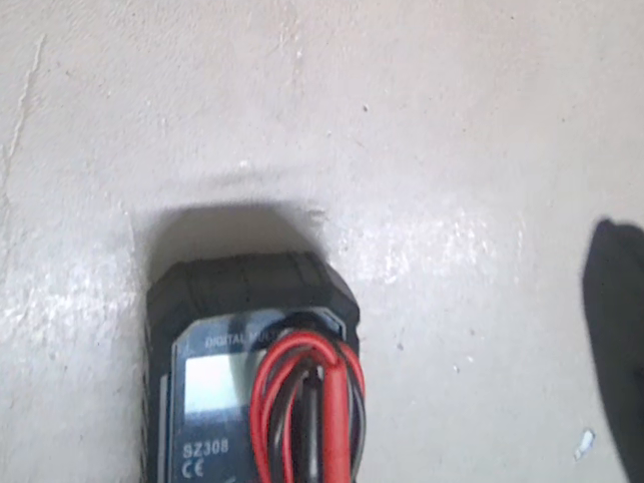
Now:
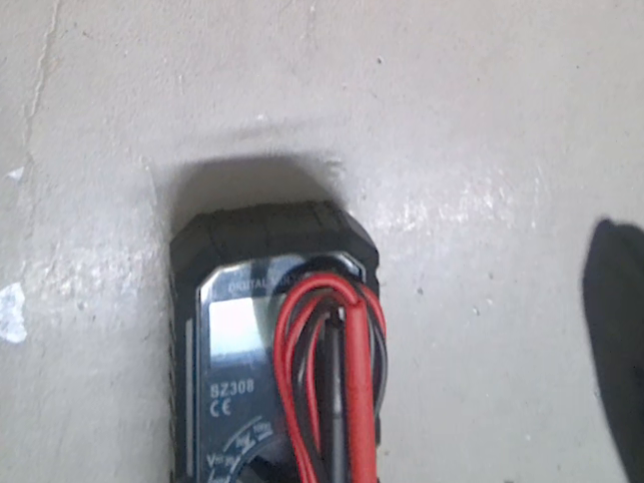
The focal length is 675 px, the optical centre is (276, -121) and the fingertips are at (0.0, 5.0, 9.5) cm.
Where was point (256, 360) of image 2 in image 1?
[231, 418]
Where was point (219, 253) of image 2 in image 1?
[197, 305]
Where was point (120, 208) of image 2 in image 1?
[97, 255]
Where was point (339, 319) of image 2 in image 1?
[317, 378]
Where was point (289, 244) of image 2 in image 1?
[269, 298]
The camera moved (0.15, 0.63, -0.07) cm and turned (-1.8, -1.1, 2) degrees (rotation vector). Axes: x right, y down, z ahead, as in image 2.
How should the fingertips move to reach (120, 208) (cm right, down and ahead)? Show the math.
Match in image 1: (97, 255)
Lens distortion: small, but non-square pixels can throw off triangulation
Estimated depth ≈ 21.9 cm
Right of the camera ≈ -5.0 cm
Down from the camera ≈ 10.0 cm
From the fingertips = (right, down, depth) - fingertips = (-5.0, 10.0, 21.9) - (0.0, 5.0, 9.5) = (-5.0, 5.0, 12.4) cm
Between the fingers? no
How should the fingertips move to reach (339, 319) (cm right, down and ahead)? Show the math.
Match in image 1: (317, 378)
Lens distortion: small, but non-square pixels can throw off triangulation
Estimated depth ≈ 19.6 cm
Right of the camera ≈ 1.8 cm
Down from the camera ≈ 12.0 cm
From the fingertips = (right, down, depth) - fingertips = (1.8, 12.0, 19.6) - (0.0, 5.0, 9.5) = (1.8, 7.0, 10.1) cm
Between the fingers? no
